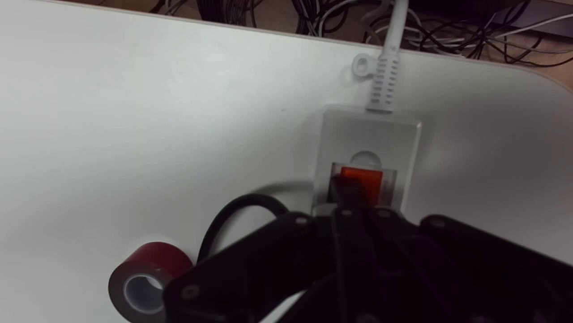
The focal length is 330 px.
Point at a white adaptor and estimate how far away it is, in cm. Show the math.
Pixel: (369, 140)
Endpoints: (318, 154), (413, 168)
Size in the image = sqrt((413 - 318)^2 + (168 - 154)^2) = 96 px
Physical size ≈ 5.2 cm
Distance from the camera = focal length * physical size / size in the image = 330 * 5.2 / 96 = 17.9 cm
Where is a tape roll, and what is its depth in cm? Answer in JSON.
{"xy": [158, 263], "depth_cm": 21.3}
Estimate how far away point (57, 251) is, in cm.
24.4
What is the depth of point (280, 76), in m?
0.195
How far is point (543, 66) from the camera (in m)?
0.855
